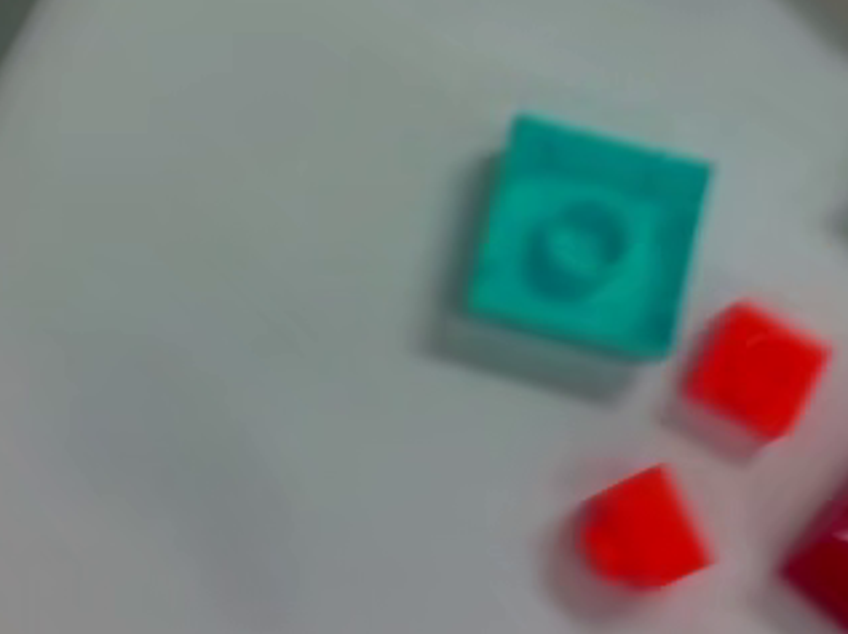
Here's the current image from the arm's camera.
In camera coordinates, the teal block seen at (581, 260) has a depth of 9.8 in.
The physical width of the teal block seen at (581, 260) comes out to 1.2 in.
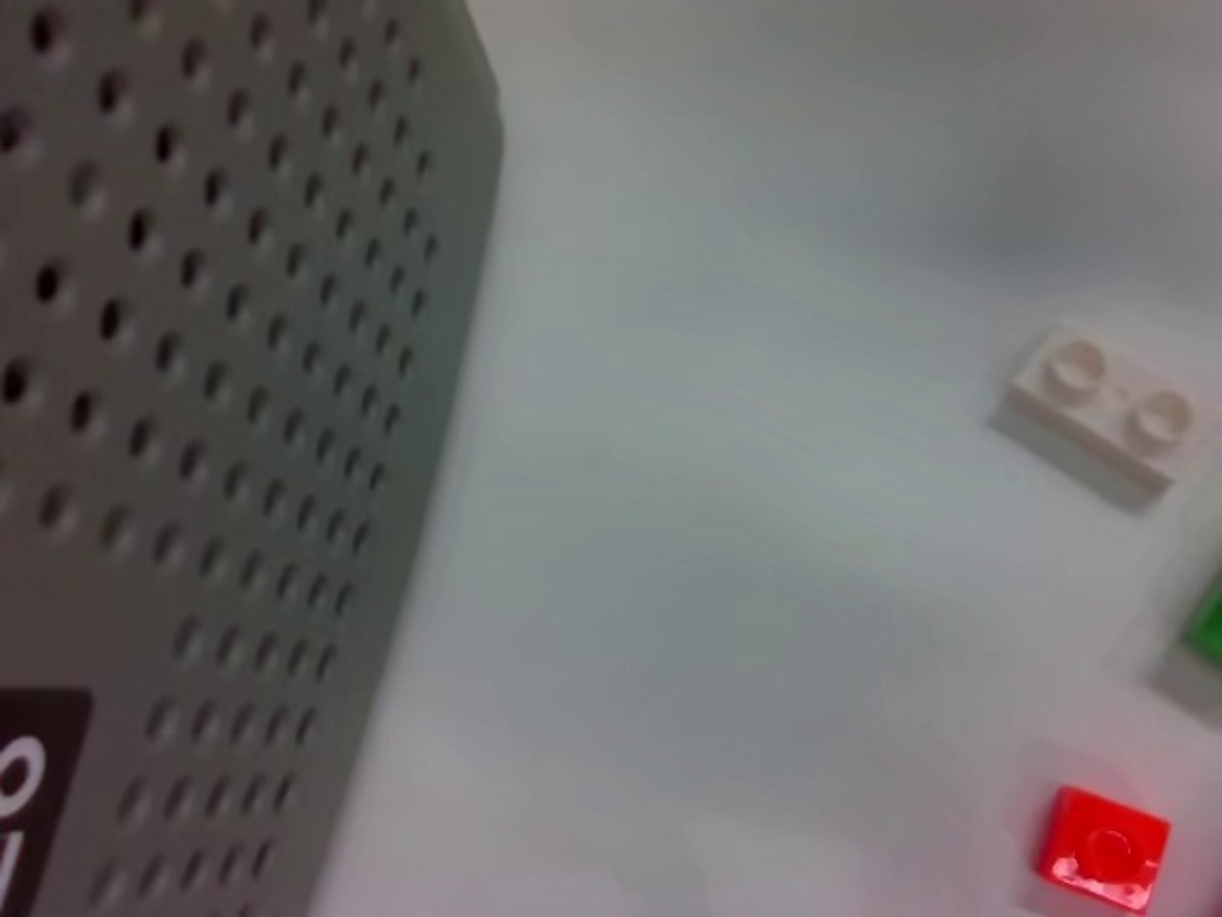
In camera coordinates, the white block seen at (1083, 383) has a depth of 8.0 in.
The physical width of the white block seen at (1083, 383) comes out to 0.7 in.
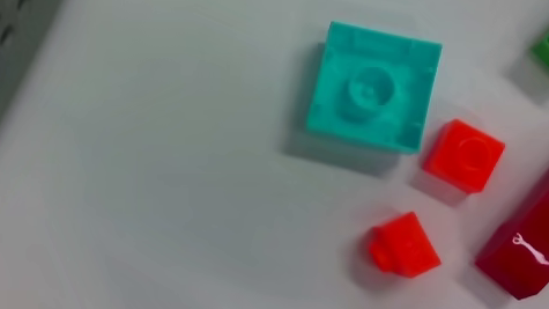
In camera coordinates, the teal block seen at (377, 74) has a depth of 8.0 in.
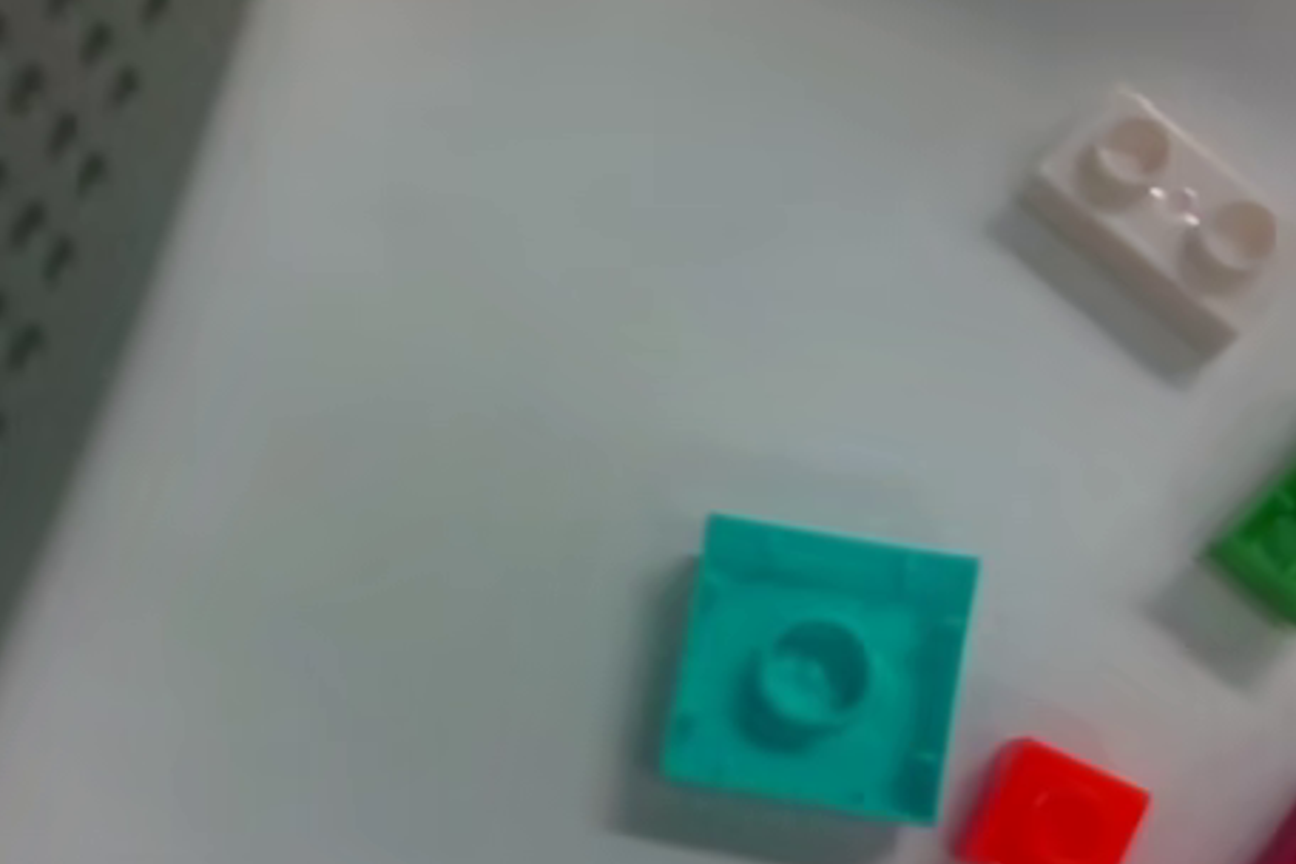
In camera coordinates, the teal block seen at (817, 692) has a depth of 8.0 in.
